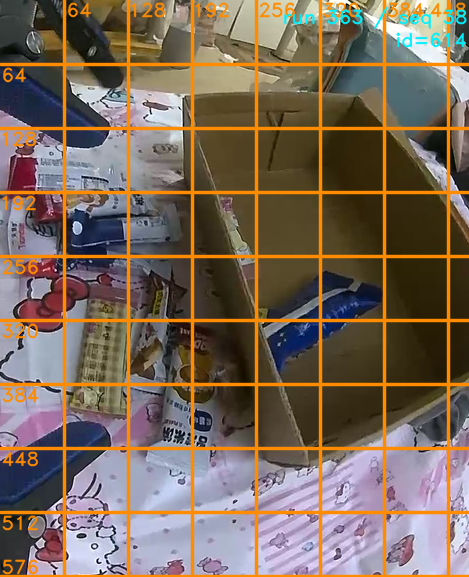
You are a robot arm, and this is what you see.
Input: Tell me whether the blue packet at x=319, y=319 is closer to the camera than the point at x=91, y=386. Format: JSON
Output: {"result": false}
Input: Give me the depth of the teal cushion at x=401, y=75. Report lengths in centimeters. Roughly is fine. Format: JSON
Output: {"result_cm": 56}
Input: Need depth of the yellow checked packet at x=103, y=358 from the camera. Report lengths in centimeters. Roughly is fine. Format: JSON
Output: {"result_cm": 20}
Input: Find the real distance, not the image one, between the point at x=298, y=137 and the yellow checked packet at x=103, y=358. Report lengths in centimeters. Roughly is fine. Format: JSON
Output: {"result_cm": 28}
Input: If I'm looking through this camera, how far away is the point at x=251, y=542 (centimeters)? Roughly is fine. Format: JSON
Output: {"result_cm": 17}
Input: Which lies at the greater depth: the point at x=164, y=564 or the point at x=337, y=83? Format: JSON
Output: {"result": "point at x=337, y=83"}
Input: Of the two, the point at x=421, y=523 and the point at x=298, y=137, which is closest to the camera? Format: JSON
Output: {"result": "point at x=421, y=523"}
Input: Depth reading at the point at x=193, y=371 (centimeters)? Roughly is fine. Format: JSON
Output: {"result_cm": 22}
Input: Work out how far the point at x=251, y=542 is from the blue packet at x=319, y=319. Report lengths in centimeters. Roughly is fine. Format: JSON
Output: {"result_cm": 16}
